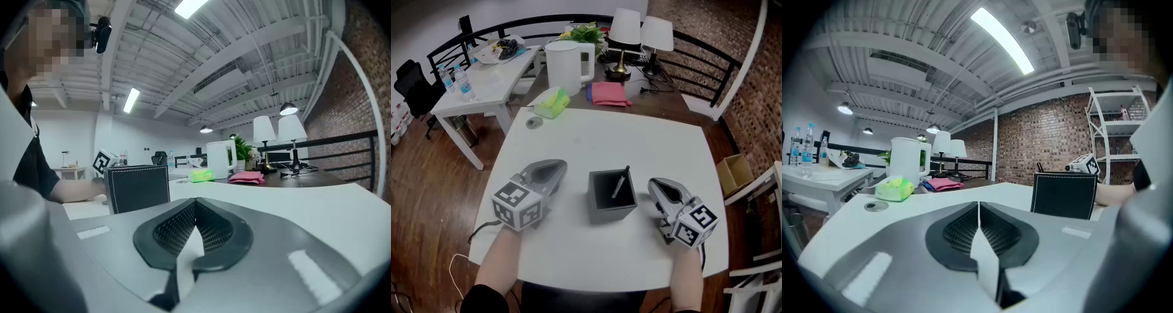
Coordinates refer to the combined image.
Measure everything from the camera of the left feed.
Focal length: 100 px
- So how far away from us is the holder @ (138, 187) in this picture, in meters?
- 0.12 meters
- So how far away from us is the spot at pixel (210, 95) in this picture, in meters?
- 2.63 meters
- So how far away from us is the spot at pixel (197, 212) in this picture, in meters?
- 0.10 meters
